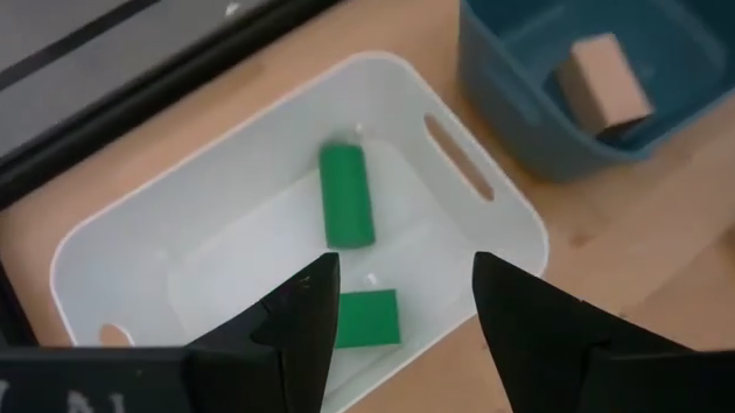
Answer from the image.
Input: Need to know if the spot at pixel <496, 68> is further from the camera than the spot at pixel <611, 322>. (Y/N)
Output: Y
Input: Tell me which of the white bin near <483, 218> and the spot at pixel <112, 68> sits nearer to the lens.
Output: the white bin near <483, 218>
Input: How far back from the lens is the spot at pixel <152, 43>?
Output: 130.5 cm
